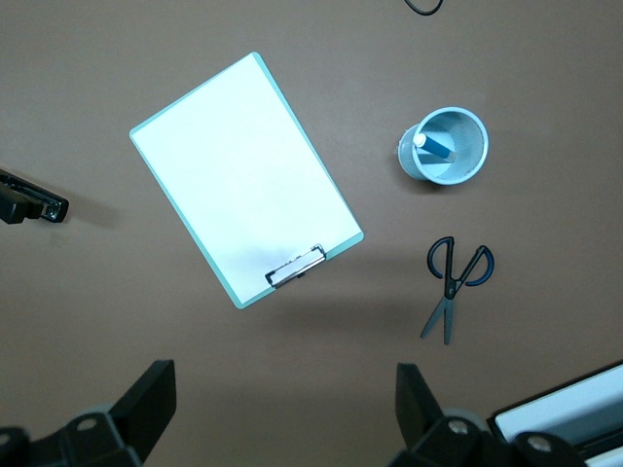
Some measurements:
**Let me know whether the clipboard at pixel column 230, row 155 exceeds 40 centimetres in width.**
No

**What's the physical length of the clipboard at pixel column 230, row 155?**
~30.9 centimetres

**How far is the scissors at pixel column 453, row 284 located from the clipboard at pixel column 230, row 155?**
~37.7 centimetres

**Range to the scissors?**
~55.3 centimetres

